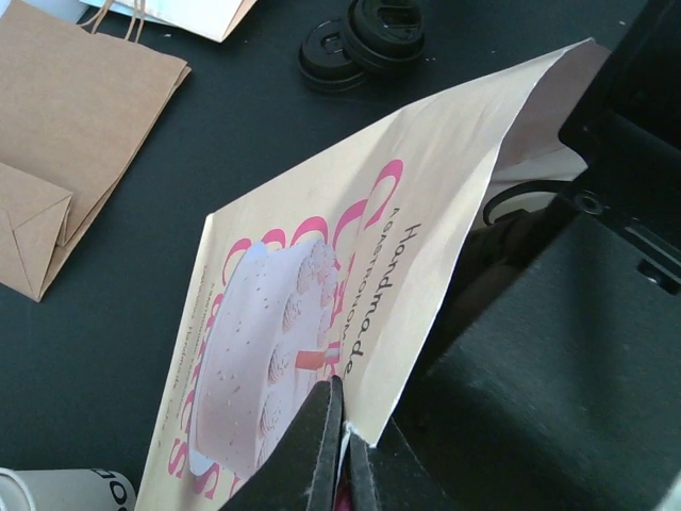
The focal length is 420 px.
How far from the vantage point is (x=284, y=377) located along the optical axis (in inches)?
5.88

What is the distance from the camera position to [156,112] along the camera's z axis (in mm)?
465

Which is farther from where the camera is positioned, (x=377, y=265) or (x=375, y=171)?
(x=375, y=171)

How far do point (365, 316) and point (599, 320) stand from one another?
0.154 ft

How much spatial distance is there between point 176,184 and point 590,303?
1.411ft

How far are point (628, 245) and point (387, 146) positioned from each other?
8.0cm

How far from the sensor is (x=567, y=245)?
87mm

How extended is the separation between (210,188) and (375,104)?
7.50 inches

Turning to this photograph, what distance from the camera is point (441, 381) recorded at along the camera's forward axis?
82mm

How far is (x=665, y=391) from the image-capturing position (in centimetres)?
7.2

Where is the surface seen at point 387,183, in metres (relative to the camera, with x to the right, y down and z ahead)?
(0.014, -0.023, 0.127)

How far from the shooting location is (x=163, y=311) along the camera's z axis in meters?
0.390

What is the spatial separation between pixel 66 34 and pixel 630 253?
63.3 cm

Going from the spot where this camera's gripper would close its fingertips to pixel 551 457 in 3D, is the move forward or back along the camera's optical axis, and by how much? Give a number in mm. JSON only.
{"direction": "back", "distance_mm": 23}

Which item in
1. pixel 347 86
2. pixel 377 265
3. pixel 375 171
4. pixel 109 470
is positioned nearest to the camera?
pixel 377 265

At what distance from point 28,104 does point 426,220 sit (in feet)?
1.873

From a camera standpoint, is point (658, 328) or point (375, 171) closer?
point (658, 328)

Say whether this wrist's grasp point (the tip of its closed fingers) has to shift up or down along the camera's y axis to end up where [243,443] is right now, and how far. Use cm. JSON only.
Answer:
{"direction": "down", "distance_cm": 3.7}

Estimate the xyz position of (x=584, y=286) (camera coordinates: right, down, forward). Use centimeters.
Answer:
(4.8, 0.6, 8.1)

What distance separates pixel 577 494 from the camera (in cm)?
7.0

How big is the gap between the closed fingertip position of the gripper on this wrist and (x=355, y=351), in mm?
14

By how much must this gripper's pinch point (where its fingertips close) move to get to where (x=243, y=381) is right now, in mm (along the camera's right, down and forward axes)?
(-42, 18, 78)

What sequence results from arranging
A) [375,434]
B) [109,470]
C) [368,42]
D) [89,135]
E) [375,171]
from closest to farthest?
[375,434] < [375,171] < [109,470] < [368,42] < [89,135]

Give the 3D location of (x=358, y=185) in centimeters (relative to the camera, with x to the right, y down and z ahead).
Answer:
(0.6, -2.7, 15.5)

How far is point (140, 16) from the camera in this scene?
0.514 metres

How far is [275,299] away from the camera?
0.180 m

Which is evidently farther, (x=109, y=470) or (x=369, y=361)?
(x=109, y=470)
